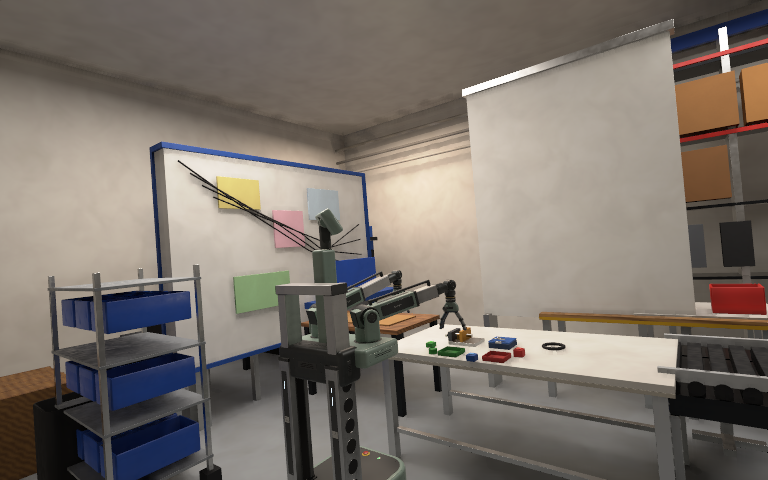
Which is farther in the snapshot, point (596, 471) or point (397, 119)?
point (397, 119)

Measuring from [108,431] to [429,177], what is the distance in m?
5.63

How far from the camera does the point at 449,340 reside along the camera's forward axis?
108.62 inches

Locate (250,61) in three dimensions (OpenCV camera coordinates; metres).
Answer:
(-1.590, -2.126, 4.700)

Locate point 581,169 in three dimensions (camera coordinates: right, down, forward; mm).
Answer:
(1716, -613, 3429)

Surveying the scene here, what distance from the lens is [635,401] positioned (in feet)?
10.95

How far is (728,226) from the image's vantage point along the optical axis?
377.5 cm

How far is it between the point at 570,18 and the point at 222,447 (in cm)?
536.6

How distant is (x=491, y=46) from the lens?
15.740 ft

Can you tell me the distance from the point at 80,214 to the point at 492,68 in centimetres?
541.9

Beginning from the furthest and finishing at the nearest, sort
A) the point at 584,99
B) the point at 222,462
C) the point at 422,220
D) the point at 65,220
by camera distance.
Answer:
the point at 422,220 > the point at 65,220 > the point at 584,99 > the point at 222,462

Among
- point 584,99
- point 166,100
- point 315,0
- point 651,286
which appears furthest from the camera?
point 166,100

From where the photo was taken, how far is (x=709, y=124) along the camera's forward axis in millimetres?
3782

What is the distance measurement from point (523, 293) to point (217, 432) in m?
3.01

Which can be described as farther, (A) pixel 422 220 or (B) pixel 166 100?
(A) pixel 422 220

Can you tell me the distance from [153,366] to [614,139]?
3.88m

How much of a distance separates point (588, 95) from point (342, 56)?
281.3 centimetres

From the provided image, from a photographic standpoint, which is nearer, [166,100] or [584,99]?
[584,99]

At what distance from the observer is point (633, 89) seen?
317.9 centimetres

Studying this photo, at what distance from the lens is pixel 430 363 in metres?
2.50

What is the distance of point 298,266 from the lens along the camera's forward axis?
4388 millimetres

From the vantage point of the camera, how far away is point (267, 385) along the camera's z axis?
4.51 metres

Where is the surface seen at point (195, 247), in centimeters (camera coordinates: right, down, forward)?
(-166.7, 6.6, 348.9)
